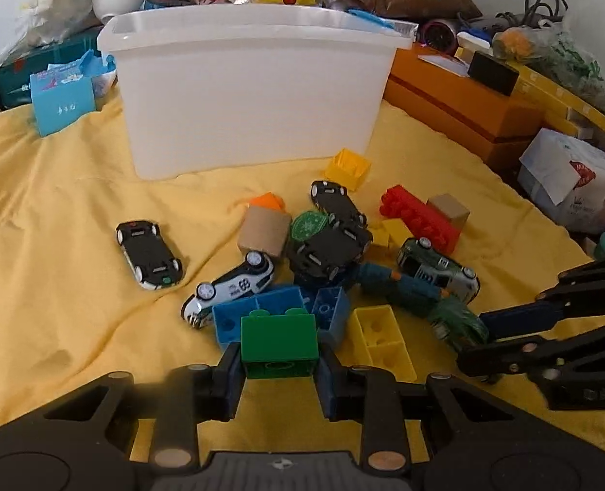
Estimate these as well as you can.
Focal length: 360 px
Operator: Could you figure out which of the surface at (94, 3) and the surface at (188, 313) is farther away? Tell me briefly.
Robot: The surface at (94, 3) is the more distant one.
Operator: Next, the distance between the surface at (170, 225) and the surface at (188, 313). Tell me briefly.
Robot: I get 93 millimeters.
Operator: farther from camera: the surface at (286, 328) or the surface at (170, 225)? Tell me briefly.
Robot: I'd go with the surface at (170, 225).
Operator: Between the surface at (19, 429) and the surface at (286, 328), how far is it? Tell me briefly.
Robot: It comes to 96 millimeters.
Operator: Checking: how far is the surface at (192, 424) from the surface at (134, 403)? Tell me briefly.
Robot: Estimated: 21 millimeters.
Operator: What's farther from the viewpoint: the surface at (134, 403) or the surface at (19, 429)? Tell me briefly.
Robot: Farther: the surface at (134, 403)
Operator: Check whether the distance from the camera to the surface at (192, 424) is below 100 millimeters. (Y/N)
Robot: Y.
